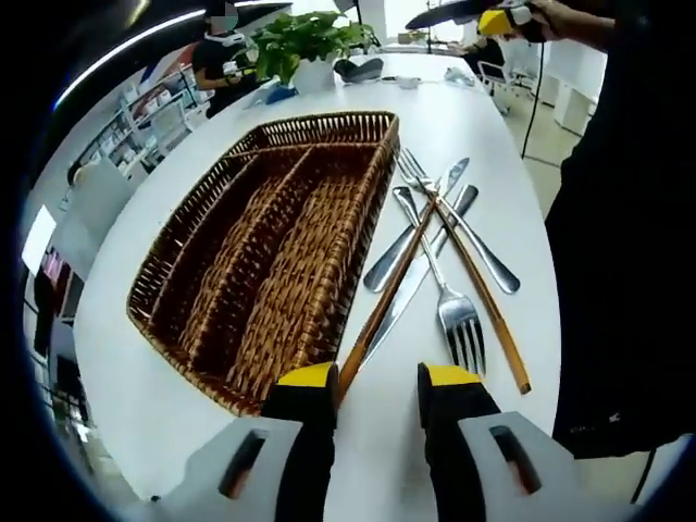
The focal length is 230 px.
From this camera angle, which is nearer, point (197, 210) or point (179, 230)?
point (179, 230)

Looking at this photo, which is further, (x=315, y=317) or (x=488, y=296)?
(x=488, y=296)

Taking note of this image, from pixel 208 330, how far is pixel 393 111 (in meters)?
0.46

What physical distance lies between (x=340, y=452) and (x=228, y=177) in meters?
0.37

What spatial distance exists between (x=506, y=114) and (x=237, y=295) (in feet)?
10.33

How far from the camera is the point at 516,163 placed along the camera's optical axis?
256 mm

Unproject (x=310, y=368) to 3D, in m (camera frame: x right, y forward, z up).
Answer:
(-0.028, 0.101, -0.048)

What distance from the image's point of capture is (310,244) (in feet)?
0.69

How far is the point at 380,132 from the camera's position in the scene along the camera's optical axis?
0.28 m

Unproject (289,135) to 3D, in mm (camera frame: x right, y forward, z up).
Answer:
(-130, 320, 221)

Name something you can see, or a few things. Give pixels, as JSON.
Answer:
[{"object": "white bench", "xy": [141, 402]}]

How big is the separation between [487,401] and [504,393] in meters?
0.08

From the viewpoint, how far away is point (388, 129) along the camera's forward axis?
22.6cm

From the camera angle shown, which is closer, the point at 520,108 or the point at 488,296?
the point at 488,296

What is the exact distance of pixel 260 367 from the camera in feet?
0.50

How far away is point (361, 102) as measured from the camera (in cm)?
42.9

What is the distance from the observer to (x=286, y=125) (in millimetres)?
304

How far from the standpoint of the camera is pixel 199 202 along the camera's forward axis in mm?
250
